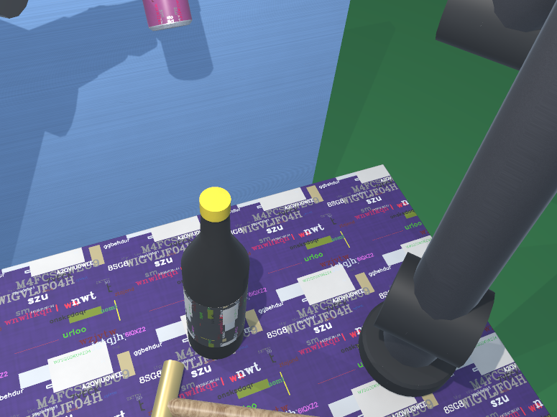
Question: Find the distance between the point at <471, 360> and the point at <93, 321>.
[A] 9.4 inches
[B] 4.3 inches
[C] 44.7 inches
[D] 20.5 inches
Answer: [D]

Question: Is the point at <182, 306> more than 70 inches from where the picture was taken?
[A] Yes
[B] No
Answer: [B]

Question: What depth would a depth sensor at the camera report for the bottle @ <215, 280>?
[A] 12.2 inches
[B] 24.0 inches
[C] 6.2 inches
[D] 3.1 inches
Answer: [B]

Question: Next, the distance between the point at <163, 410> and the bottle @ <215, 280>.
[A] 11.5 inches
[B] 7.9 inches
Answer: [B]

